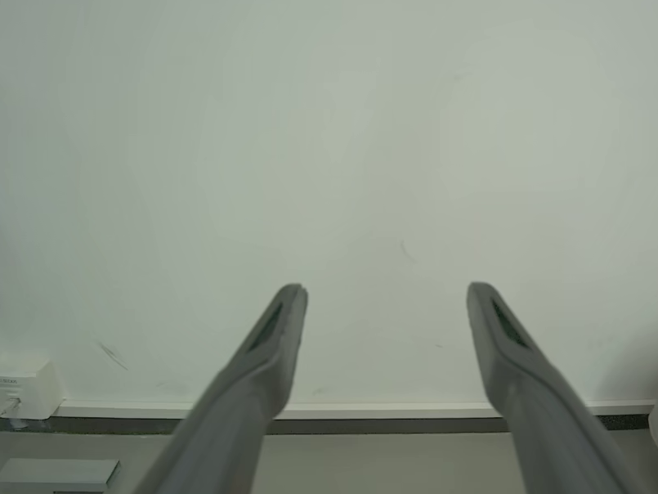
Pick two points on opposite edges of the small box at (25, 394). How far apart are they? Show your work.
Real span: about 11.5 cm
Edge pixels: (12, 352), (33, 419)
Apparent span = sqrt((33 - 12)^2 + (419 - 352)^2) = 70 px
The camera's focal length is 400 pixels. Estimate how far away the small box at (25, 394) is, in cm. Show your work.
Distance from the camera = focal length * real span / apparent span = 400 * 11.5 / 70 = 65.7 cm
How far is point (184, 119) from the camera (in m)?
0.510
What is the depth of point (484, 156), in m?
0.553
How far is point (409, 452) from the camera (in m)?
0.723
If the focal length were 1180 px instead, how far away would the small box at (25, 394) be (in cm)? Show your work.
Distance from the camera = focal length * real span / apparent span = 1180 * 11.5 / 70 = 193.9 cm
